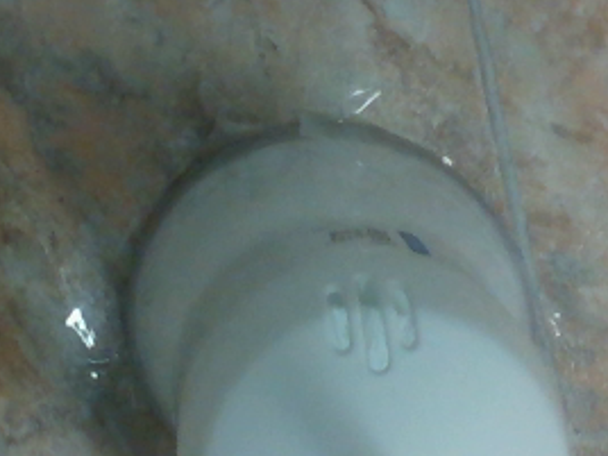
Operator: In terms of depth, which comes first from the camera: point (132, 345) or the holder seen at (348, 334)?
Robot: The holder seen at (348, 334).
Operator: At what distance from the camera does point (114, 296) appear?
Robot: Approximately 48.6 cm.
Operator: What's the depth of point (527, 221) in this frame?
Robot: Approximately 48.9 cm.
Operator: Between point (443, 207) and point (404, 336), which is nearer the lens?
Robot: Point (404, 336).
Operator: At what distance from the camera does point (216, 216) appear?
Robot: Approximately 44.0 cm.
